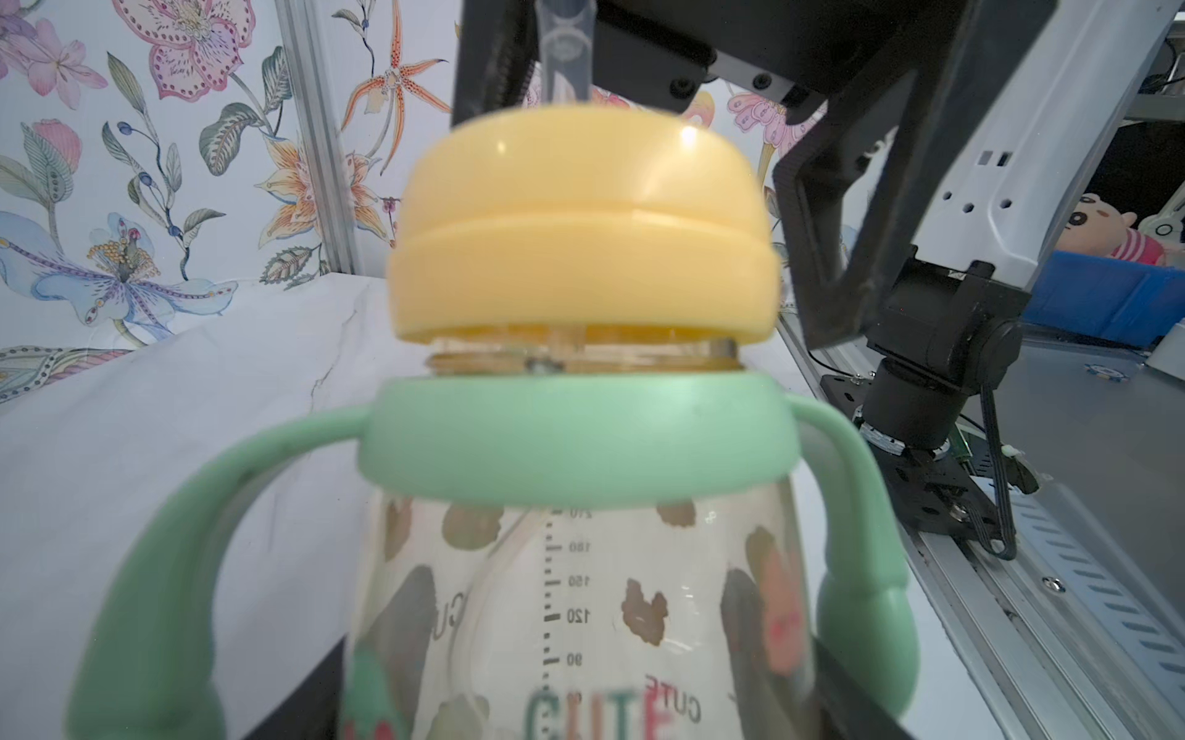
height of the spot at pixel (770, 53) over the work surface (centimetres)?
23.8 cm.
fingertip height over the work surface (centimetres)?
12.7 cm.
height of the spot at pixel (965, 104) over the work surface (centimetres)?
22.4 cm.
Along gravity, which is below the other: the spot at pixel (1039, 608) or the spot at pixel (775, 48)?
The spot at pixel (1039, 608).
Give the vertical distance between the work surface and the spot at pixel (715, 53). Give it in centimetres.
23.7 cm.
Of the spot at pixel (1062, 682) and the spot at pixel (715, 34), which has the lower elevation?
The spot at pixel (1062, 682).
